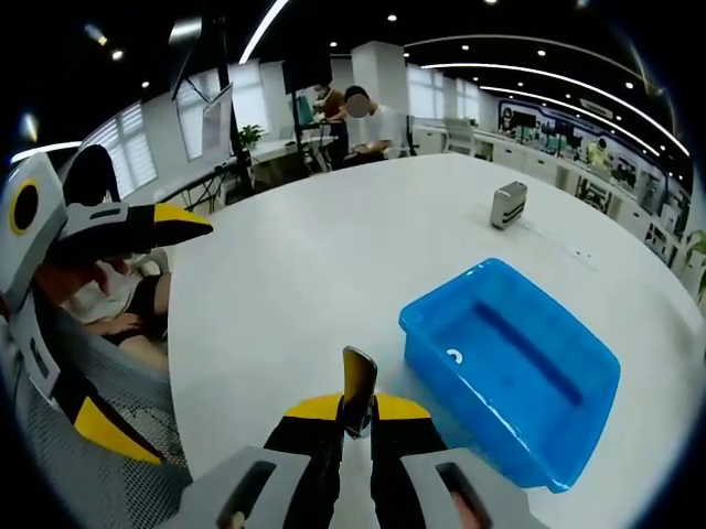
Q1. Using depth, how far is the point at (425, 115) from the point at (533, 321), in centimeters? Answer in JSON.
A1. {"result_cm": 569.0}

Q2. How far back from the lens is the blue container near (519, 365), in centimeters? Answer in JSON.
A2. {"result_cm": 15.7}

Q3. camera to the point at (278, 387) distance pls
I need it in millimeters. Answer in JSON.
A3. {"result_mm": 169}

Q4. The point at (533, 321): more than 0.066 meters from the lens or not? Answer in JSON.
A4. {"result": true}

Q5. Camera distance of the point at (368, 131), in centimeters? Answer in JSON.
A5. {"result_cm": 174.1}

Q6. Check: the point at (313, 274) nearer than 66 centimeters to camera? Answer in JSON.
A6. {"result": true}

